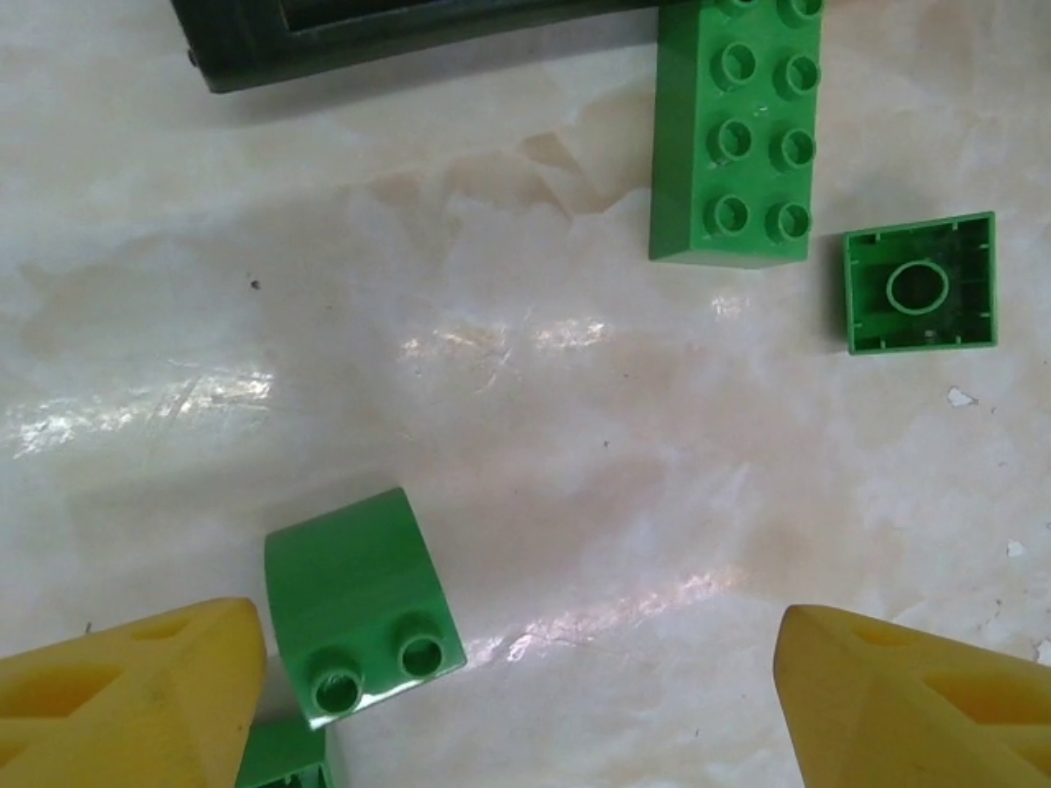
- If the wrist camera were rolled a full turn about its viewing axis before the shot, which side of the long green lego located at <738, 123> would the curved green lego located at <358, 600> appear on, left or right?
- Left
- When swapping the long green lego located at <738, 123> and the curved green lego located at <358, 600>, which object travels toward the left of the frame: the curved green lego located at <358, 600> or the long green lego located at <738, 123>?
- The long green lego
